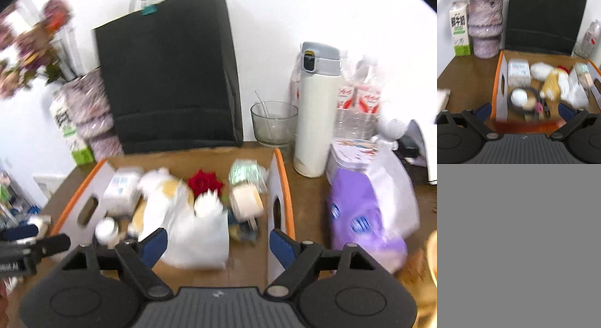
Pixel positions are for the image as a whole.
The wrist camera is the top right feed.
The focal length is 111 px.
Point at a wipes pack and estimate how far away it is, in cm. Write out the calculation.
Pixel: (519, 71)
Endpoints: (507, 73), (530, 73)
Size in pixels = 530 - 507 = 23 px
Actual size ≈ 6.2 cm
Depth = focal length · actual size / size in pixels = 111 · 6.2 / 23 = 29.9 cm
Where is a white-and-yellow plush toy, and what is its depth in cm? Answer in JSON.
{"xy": [549, 79], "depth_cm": 28.5}
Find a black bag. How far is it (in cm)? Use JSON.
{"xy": [546, 17], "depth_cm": 32.1}
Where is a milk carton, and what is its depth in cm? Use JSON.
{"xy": [459, 29], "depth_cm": 34.0}
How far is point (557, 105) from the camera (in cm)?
28.3
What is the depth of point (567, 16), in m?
0.310
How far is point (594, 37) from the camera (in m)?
0.407
